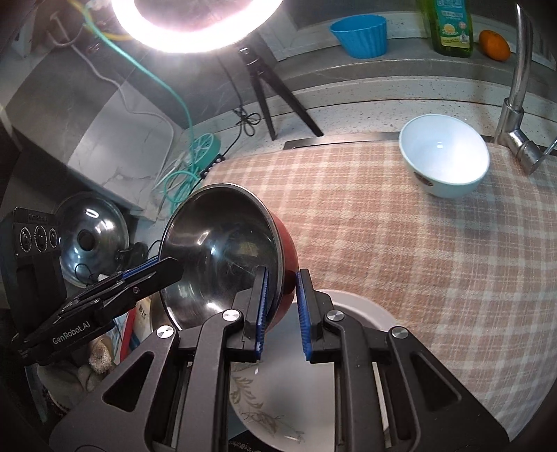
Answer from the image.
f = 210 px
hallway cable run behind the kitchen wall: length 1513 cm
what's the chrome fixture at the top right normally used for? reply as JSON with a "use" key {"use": "dispensing water"}
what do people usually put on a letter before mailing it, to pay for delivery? a postage stamp
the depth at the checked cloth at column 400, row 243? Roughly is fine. 21 cm.
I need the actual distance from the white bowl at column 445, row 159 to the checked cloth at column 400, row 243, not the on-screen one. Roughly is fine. 12 cm.
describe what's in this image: A black gripper holds a dark, shiny-lined bowl over a checked cloth on a kitchen counter, with white dishes, a tap and a bright ring light around it.
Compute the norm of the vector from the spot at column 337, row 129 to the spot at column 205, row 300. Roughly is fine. 35 cm.
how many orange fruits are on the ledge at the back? just one
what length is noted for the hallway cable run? The hallway cable run is 1513 cm long.
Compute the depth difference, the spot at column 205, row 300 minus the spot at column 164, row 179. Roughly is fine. -32 cm.
